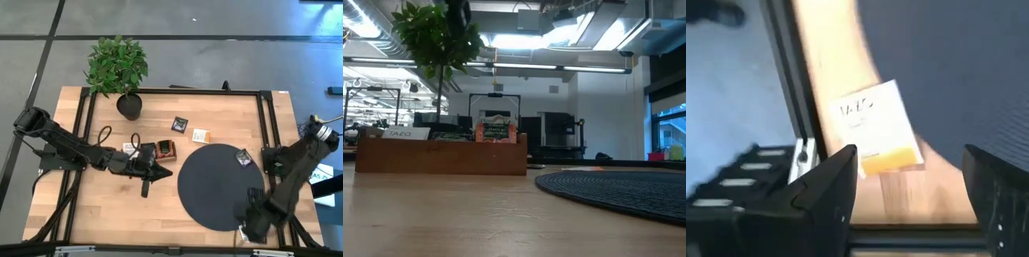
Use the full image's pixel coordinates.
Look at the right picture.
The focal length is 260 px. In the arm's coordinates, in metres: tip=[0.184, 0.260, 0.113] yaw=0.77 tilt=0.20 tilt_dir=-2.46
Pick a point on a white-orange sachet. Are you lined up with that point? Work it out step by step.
White-orange sachet: pixel (876, 127)
Spot straight below the gripper: (931, 90)
Gap right in the picture: about -0.049 m
Gap up in the picture: about -0.039 m
Picture right, in the arm's axes = (cos(yaw), sin(yaw)) = (cos(0.77), sin(0.77)) = (0.718, 0.696)
Picture up, in the arm's axes = (-sin(yaw), cos(yaw)) = (-0.696, 0.718)
Move = gap right * picture right + gap up * picture up = -0.049 * (0.718, 0.696) + (-0.039) * (-0.696, 0.718) = (-0.008, -0.062) m
Target = tip + move = (0.184, 0.260) + (-0.008, -0.062) = (0.176, 0.198) m
Distance to move = sqrt((-0.008)^2 + (-0.062)^2) = 0.063 m
Lined up (within 0.02 m)? 0.063 >= 0.02, so no
